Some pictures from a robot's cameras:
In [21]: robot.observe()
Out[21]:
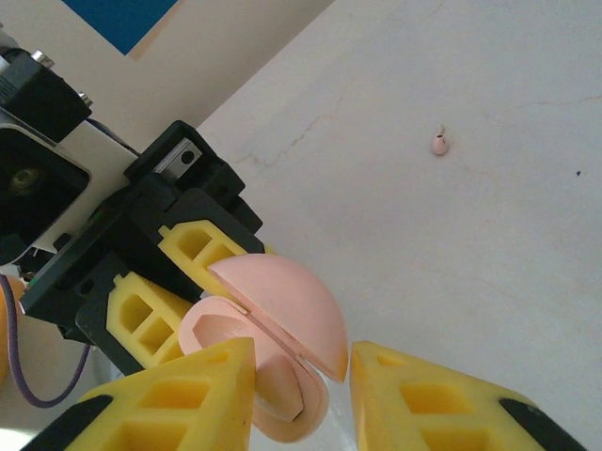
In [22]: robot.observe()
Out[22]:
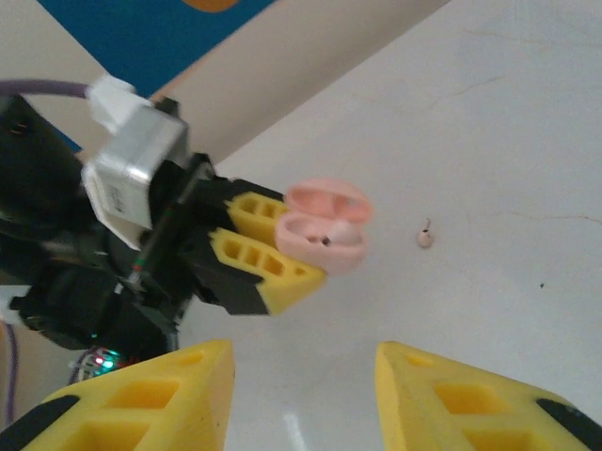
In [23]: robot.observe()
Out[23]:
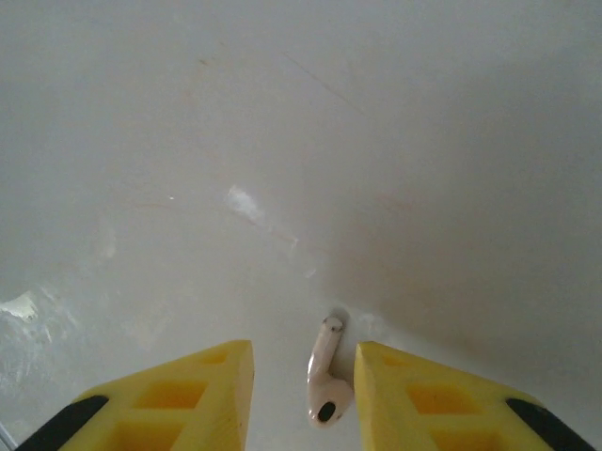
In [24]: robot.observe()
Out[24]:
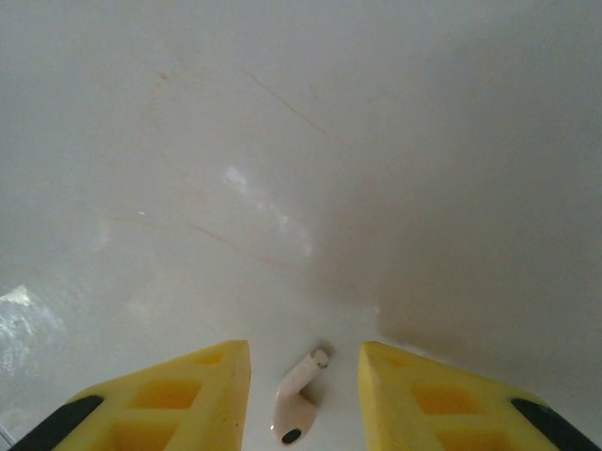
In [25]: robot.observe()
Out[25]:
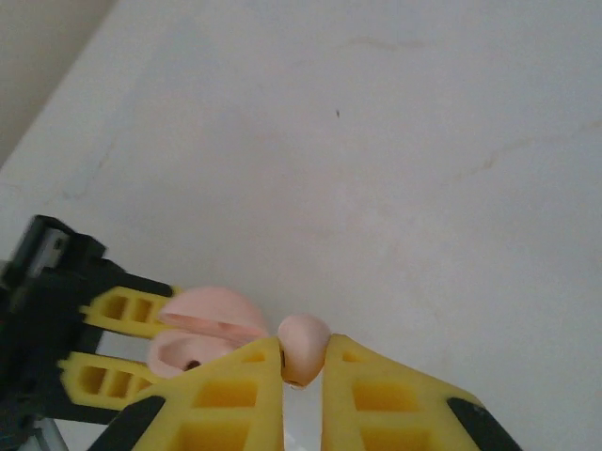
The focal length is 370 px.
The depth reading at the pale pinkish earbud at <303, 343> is 8.3 cm.
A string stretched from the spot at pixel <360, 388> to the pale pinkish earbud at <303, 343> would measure 1.7 cm.
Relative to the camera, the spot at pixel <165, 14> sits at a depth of 44.9 cm.
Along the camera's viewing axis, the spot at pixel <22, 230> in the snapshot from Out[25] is 43.2 cm out.
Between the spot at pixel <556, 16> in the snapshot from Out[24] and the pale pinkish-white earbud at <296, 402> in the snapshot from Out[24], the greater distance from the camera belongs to the pale pinkish-white earbud at <296, 402> in the snapshot from Out[24].
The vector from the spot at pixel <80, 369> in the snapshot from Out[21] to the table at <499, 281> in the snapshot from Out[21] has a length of 46.6 cm.
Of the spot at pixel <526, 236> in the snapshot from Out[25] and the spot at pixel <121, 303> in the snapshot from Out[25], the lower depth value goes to the spot at pixel <121, 303> in the snapshot from Out[25].
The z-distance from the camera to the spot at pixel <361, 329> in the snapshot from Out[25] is 22.6 cm.
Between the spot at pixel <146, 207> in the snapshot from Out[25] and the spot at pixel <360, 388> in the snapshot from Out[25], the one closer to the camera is the spot at pixel <360, 388> in the snapshot from Out[25].
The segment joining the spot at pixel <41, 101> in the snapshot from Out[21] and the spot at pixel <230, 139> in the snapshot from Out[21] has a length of 42.5 cm.
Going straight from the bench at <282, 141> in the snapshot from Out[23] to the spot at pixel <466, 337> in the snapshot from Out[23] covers 7.1 cm.
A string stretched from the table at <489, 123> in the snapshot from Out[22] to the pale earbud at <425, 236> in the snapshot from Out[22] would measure 15.7 cm.
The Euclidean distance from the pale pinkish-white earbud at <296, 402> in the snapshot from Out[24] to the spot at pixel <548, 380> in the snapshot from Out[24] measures 7.0 cm.
